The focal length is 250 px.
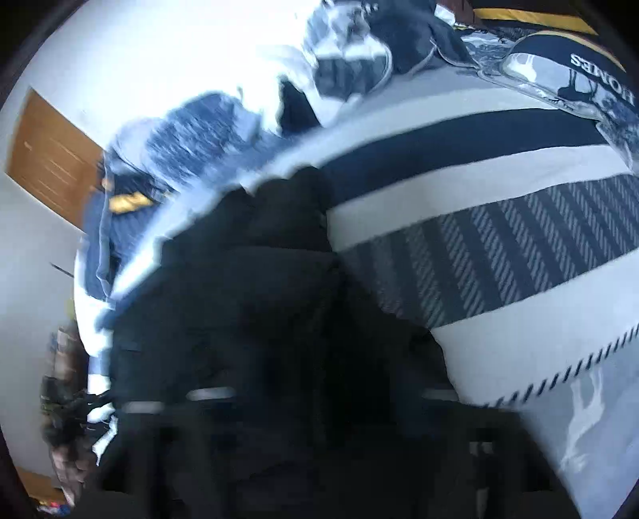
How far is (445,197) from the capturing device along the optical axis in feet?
0.696

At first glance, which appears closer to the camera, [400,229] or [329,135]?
[400,229]

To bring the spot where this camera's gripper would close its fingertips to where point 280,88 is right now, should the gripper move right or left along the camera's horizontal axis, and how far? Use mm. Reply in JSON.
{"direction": "left", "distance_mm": 87}

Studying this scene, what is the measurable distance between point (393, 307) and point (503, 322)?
9.2cm

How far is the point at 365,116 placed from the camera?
0.331 meters

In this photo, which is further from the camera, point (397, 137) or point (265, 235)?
point (397, 137)

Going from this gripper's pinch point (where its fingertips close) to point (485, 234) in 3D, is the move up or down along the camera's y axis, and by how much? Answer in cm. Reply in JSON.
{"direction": "up", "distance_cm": 7.8}

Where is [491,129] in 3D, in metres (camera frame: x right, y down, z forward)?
(0.215, -0.195, 0.216)

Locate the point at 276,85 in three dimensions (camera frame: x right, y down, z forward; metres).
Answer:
(-0.092, -0.385, 0.363)

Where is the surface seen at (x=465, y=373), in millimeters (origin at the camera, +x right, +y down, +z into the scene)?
(102, 66, 147)

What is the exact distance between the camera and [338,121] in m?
0.357

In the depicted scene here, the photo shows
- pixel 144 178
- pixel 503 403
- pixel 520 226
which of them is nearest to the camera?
pixel 503 403

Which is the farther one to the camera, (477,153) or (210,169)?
(210,169)

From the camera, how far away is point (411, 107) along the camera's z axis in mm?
294

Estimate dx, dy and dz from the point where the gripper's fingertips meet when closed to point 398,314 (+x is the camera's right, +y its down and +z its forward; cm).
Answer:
(5.9, -1.0, 6.1)

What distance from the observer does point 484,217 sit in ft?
0.608

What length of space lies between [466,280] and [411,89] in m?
0.371

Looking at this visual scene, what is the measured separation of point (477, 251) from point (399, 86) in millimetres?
376

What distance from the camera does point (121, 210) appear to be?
22.38 inches

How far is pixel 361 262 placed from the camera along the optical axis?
0.742ft

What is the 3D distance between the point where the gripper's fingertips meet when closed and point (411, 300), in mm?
95

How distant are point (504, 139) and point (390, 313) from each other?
0.262 meters

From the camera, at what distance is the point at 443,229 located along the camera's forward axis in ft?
0.657

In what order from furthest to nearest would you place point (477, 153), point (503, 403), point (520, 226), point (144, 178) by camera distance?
point (144, 178) > point (477, 153) > point (520, 226) > point (503, 403)

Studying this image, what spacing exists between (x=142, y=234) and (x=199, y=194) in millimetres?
339

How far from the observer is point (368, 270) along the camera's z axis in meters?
0.219

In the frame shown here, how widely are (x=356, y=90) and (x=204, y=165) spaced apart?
40.2 centimetres
